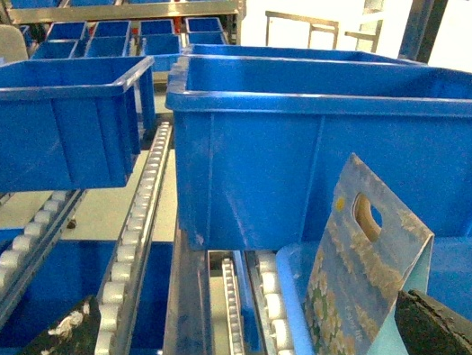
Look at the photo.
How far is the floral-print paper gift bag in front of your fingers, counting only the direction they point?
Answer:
108 millimeters.
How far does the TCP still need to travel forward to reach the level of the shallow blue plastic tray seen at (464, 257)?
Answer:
251 millimeters.
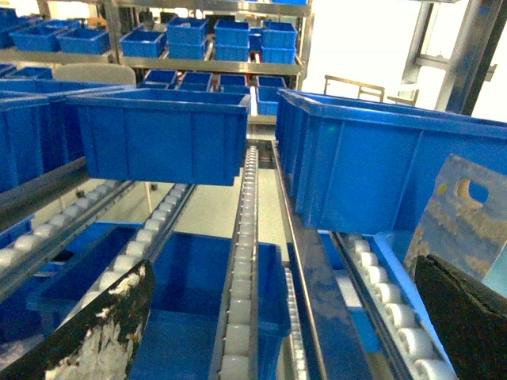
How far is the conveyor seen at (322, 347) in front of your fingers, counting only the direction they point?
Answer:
81 millimeters.
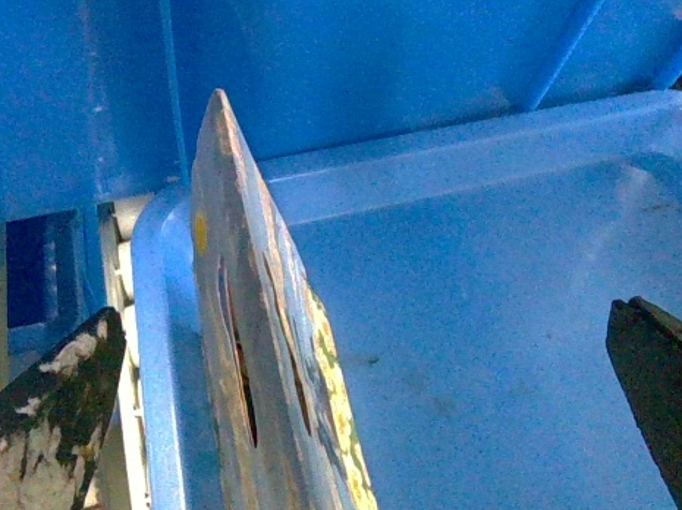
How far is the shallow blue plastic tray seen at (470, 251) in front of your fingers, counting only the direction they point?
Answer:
174 millimeters.
